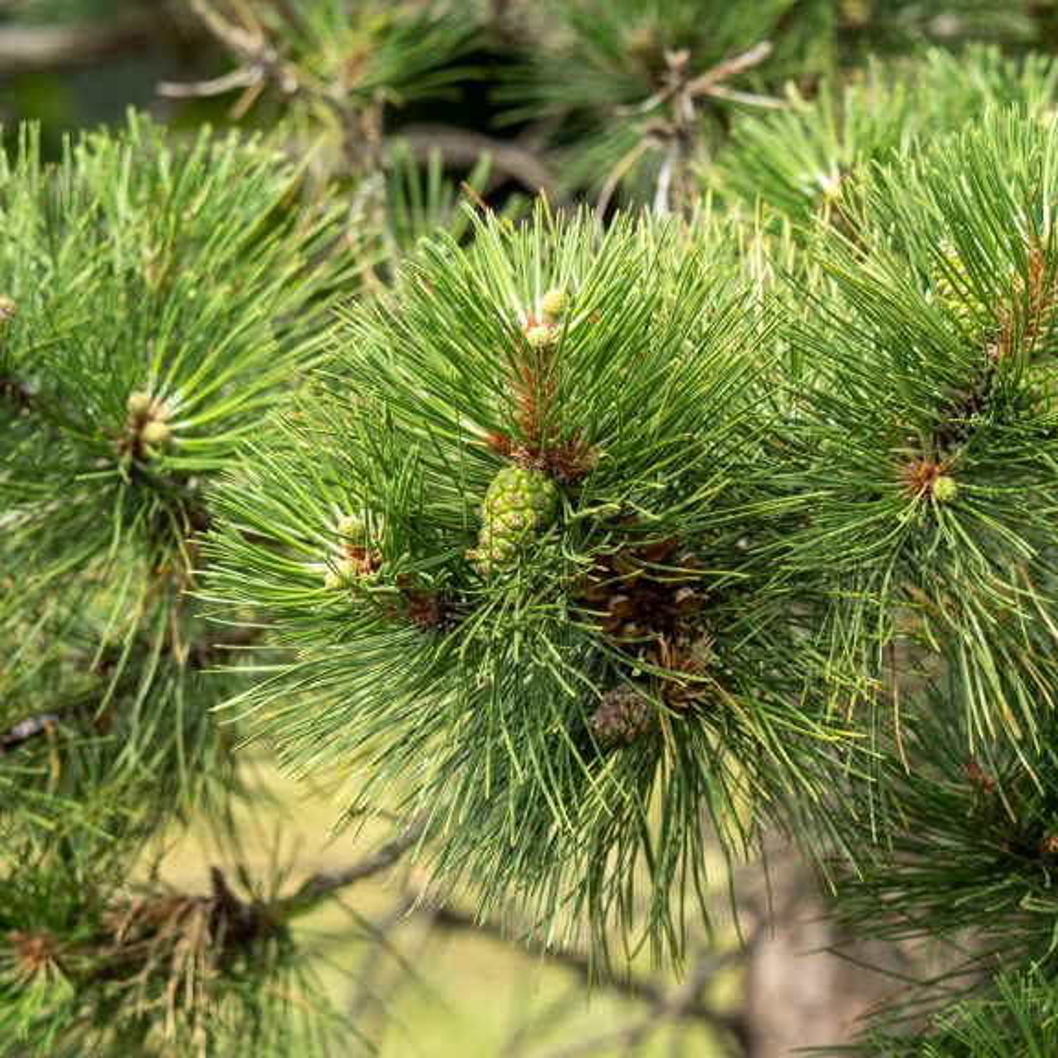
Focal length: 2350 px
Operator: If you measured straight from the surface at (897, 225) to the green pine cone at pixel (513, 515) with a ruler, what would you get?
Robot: My estimate is 7 inches.
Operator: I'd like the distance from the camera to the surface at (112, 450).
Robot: It's roughly 39 inches from the lens.
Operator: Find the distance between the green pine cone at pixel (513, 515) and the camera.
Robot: Its depth is about 33 inches.
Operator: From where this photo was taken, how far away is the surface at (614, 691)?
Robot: That's 35 inches.
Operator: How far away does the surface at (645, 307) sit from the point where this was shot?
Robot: The camera is 33 inches from the surface at (645, 307).
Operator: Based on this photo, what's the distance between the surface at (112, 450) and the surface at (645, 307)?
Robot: Around 11 inches, point to point.
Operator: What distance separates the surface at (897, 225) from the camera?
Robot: The camera is 34 inches from the surface at (897, 225).
